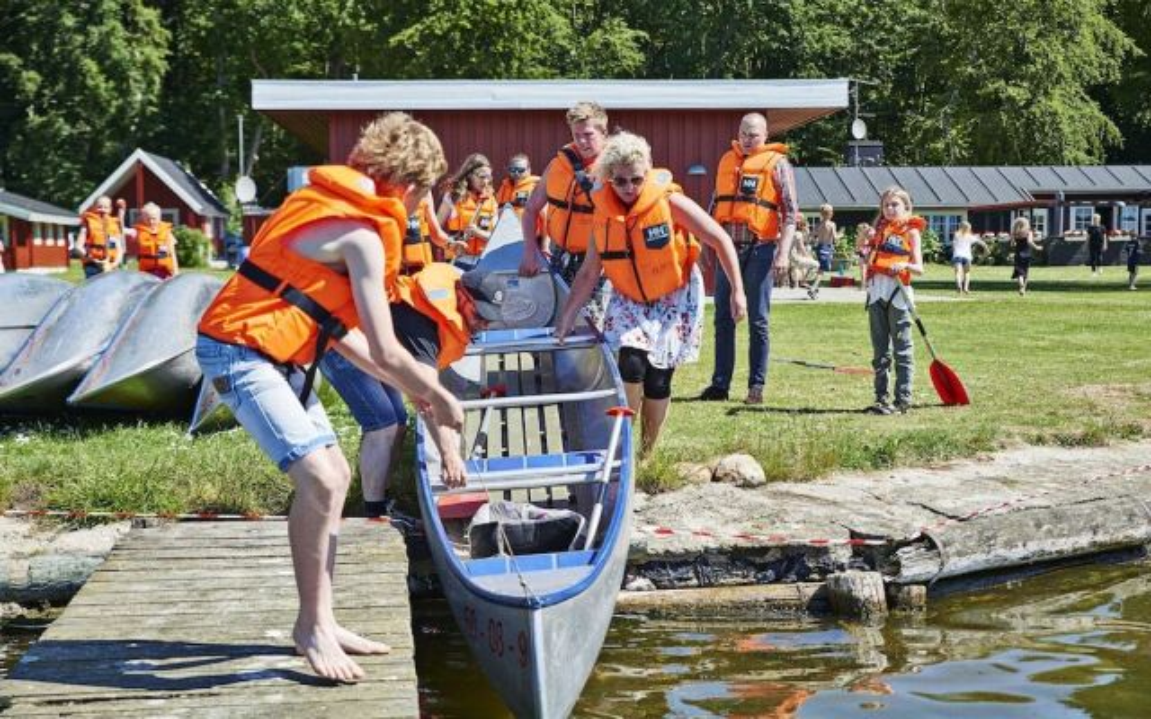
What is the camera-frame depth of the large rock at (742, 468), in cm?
928.9
